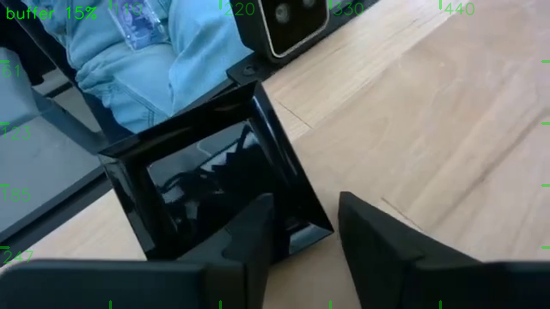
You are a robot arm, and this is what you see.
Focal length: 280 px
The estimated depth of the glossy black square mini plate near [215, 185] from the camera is 107 mm.
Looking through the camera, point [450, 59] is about 141 mm away.
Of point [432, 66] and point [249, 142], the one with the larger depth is point [432, 66].
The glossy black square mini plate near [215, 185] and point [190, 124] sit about 25 mm from each other.
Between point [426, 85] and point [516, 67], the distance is 42 mm.
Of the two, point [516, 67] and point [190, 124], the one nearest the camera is point [190, 124].
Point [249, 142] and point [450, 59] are 114 mm apart.
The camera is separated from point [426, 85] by 135 mm.
